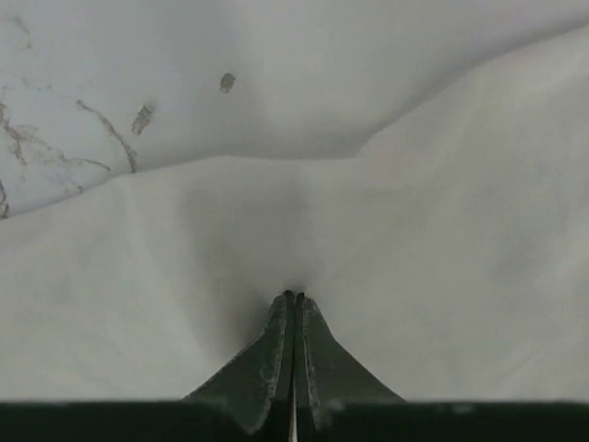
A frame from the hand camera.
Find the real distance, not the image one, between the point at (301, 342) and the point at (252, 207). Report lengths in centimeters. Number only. 5.4
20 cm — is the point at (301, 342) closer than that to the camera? Yes.
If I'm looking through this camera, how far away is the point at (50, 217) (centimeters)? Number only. 14.7
